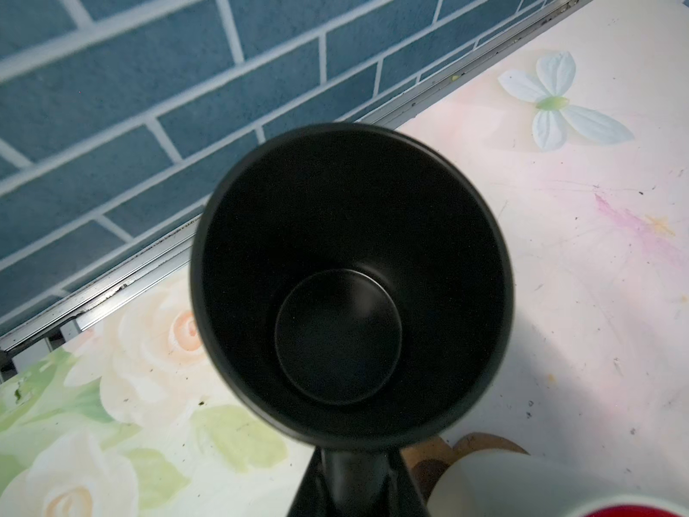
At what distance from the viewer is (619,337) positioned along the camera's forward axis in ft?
0.593

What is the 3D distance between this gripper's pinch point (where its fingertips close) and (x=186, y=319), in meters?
0.138

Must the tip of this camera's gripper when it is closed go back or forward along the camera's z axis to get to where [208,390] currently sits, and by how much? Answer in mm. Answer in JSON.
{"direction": "forward", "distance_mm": 77}

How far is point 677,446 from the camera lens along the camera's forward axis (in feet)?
0.514

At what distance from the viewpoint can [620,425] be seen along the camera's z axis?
160mm

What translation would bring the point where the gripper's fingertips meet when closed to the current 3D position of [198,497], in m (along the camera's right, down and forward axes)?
(-0.079, 0.059, 0.056)

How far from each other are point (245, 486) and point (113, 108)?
0.202 metres

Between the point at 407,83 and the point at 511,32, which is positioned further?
the point at 511,32

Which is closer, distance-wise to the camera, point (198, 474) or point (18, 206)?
point (198, 474)

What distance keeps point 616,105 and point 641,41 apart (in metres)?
0.094

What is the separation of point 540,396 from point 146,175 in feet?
0.941

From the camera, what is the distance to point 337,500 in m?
0.062

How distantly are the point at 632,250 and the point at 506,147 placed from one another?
0.377 feet

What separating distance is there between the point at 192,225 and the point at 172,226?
15mm

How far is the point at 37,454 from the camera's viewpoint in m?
0.154

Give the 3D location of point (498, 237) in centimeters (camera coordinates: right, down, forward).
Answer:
(3.9, -0.5, 7.1)

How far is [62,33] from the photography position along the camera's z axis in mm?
137

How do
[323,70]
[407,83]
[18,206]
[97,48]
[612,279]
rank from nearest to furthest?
[97,48]
[18,206]
[612,279]
[323,70]
[407,83]

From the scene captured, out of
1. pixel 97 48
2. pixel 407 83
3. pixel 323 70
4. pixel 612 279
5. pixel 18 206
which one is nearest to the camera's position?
pixel 97 48

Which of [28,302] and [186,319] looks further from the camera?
[28,302]

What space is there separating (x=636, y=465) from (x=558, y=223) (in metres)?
0.148

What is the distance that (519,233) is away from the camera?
20.9 centimetres

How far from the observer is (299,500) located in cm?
5.8

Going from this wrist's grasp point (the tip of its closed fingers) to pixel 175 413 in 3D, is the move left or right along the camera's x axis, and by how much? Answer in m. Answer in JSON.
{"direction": "left", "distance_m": 0.098}

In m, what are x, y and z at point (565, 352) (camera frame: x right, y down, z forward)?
(0.142, 0.057, 0.176)

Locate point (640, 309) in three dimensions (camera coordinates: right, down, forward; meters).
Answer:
(0.202, 0.033, 0.188)

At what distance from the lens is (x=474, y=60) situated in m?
0.341
